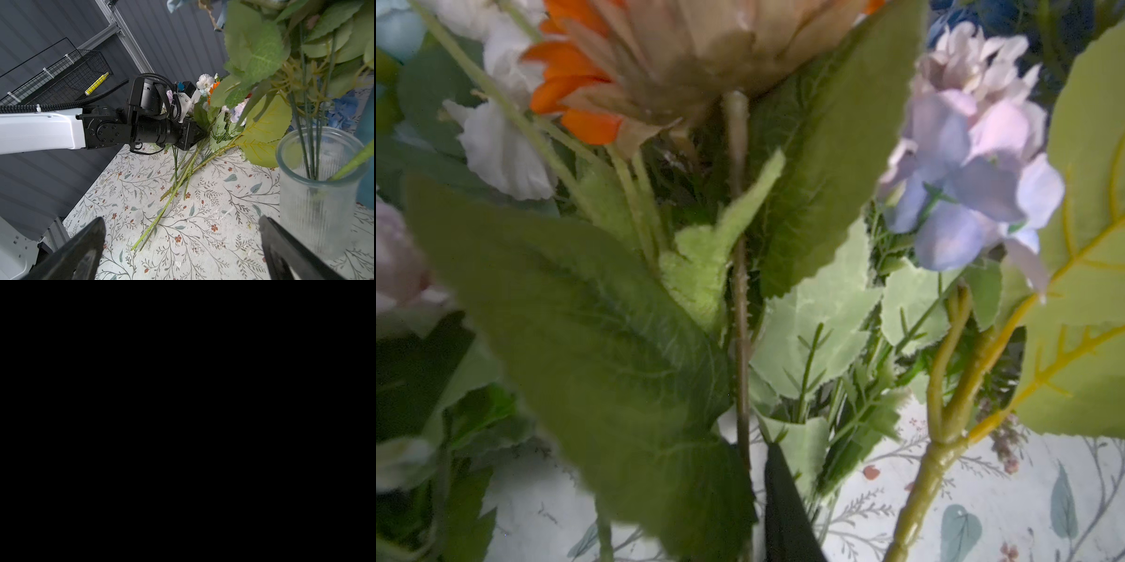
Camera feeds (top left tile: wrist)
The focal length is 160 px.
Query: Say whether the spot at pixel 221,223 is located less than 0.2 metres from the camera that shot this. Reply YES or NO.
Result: NO
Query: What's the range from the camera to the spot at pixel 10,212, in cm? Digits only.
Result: 52.6
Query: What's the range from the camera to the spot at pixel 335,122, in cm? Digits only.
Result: 31.2
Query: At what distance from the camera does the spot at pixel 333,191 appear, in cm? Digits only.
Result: 14.3
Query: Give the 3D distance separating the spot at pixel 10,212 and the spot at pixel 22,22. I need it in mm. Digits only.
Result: 596
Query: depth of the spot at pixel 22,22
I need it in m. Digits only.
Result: 0.490
